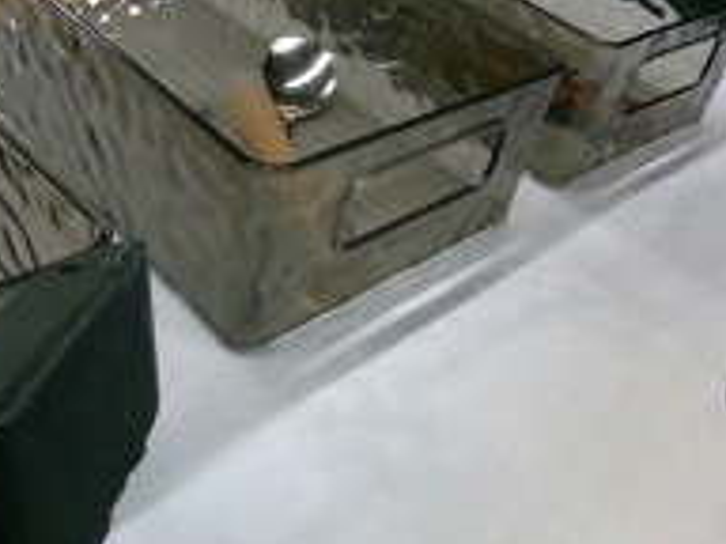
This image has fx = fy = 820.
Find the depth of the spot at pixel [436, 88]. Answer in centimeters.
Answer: The depth is 36 cm.
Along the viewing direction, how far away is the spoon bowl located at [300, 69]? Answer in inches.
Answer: Depth: 15 in.
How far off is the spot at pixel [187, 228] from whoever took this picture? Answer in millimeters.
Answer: I'd say 266 mm.
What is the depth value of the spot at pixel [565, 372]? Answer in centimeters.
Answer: Its depth is about 30 cm.
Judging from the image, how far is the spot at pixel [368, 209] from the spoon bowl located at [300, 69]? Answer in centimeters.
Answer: Roughly 8 cm in a straight line.
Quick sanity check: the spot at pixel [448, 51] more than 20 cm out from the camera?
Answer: yes
